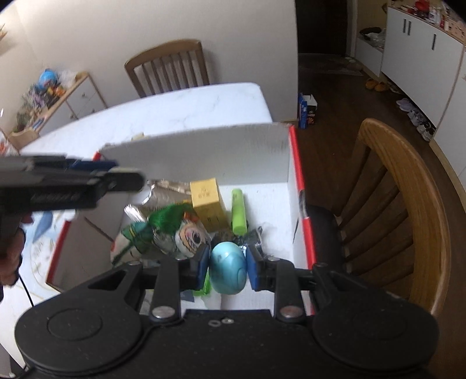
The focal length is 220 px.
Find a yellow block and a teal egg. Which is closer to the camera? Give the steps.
Yellow block: pixel (207, 203), depth ≈ 23.7 cm
Teal egg: pixel (227, 265), depth ≈ 12.2 cm
Comparison: 12.2 < 23.7
Closer to the camera: teal egg
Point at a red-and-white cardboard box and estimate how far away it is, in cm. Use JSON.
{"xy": [256, 158], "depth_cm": 28.5}
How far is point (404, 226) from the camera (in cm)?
89.3
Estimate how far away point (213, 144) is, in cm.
27.1
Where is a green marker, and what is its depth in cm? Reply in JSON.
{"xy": [238, 212], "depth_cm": 26.5}
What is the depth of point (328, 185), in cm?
117.7
